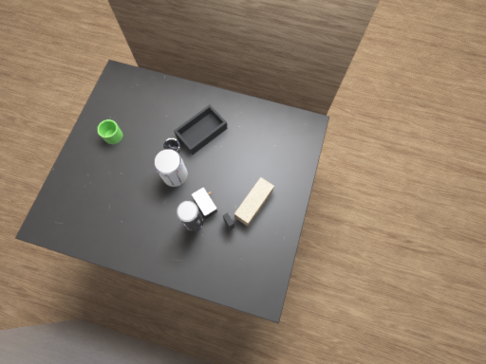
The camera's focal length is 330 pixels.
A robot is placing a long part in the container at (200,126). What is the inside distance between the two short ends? Around 12.3 cm
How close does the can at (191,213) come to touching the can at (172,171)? Around 9.2 cm
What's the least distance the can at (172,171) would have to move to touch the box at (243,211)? Around 18.1 cm
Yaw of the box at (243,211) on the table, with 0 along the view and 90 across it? Around 35 deg
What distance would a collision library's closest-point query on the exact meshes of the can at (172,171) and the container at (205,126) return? Around 4.3 cm
